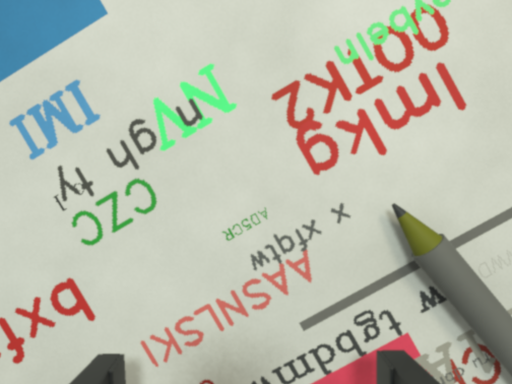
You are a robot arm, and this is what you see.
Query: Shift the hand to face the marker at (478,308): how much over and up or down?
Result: 8.3 centimetres right, 2.1 centimetres up
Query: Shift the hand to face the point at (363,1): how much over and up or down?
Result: 4.3 centimetres right, 13.4 centimetres up
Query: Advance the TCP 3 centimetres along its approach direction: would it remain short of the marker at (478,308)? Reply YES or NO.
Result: NO
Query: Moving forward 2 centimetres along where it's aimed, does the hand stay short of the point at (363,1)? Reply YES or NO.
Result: YES
